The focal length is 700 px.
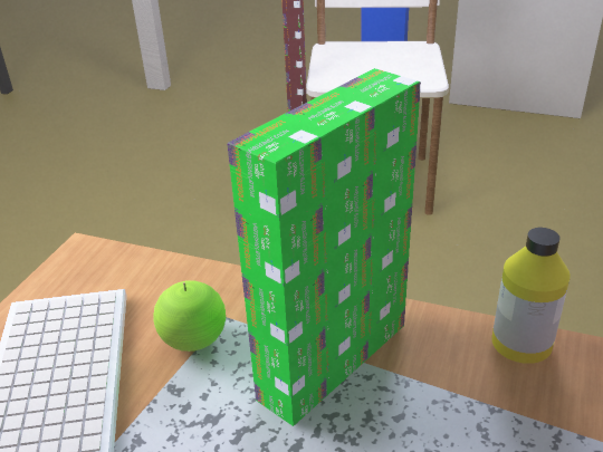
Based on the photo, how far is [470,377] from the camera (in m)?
0.71

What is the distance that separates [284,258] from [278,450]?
20.5cm

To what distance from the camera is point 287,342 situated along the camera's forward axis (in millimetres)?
602

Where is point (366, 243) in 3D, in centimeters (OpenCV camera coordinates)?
(6.0, 1.6, 64.4)

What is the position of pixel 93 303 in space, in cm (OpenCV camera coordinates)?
(-23.9, 8.8, 80.3)

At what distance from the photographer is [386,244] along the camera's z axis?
0.67 metres

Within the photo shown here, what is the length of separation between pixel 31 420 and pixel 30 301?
18.7 cm

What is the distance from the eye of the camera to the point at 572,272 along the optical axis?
2109 mm

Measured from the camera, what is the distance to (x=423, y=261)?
7.157 ft

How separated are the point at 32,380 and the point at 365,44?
199.1cm

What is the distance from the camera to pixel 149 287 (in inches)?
33.55

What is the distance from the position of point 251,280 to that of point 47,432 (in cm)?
25.0

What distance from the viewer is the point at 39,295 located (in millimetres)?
848

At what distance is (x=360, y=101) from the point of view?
0.58 meters

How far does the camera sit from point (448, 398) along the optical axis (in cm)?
68.7

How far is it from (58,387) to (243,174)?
1.068ft

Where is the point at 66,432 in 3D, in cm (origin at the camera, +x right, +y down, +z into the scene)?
(-21.9, 19.3, 65.0)
